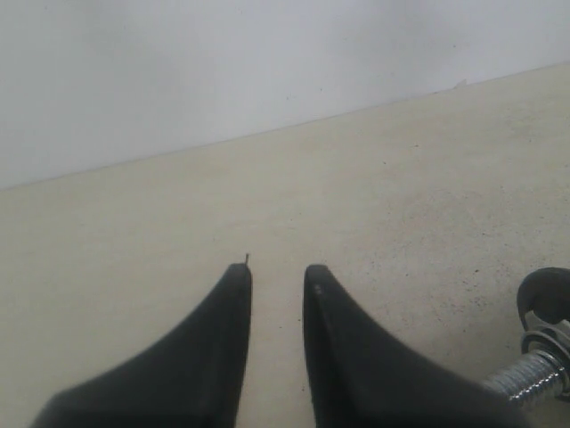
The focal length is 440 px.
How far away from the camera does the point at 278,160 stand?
50.9 centimetres

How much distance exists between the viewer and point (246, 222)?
0.417 meters

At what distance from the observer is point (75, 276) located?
0.399m

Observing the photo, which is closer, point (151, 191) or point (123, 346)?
point (123, 346)

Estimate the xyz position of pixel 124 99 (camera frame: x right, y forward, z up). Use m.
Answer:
(-0.182, 0.504, 0.108)

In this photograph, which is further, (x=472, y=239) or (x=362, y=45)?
(x=362, y=45)

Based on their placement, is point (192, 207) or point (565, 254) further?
point (192, 207)

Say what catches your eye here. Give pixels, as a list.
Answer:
- dumbbell bar [525, 379]

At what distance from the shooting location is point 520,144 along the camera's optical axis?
44.2 cm

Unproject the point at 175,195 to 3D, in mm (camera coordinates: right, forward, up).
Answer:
(-119, 487, -2)

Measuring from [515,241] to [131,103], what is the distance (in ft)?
1.363

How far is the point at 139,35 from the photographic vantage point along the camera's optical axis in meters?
0.471

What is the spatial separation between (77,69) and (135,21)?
0.274ft

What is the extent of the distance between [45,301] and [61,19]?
0.281 meters

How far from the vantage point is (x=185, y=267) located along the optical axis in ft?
1.245

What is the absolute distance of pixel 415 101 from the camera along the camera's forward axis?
1.892 ft

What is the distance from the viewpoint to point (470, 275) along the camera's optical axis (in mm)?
311

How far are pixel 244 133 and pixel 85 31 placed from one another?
203mm
